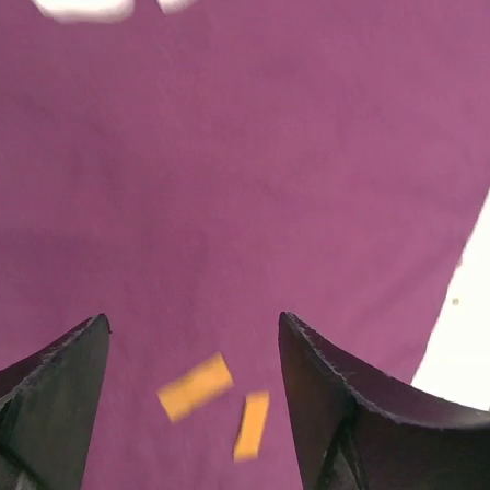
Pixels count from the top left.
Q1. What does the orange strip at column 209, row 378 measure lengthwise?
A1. 5.6 cm

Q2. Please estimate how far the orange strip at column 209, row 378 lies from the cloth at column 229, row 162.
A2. 16.5 cm

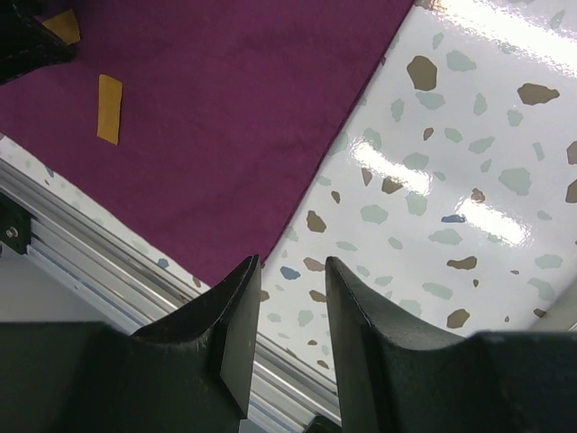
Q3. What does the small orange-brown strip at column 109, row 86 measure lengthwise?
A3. 5.6 cm

